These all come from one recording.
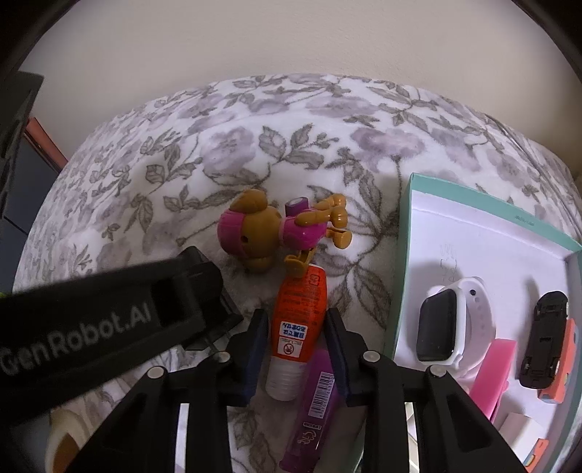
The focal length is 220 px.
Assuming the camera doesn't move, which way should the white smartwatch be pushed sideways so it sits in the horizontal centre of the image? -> left
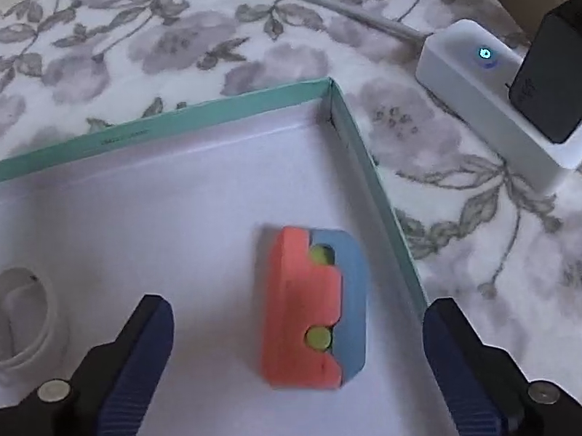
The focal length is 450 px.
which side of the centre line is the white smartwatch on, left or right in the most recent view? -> left
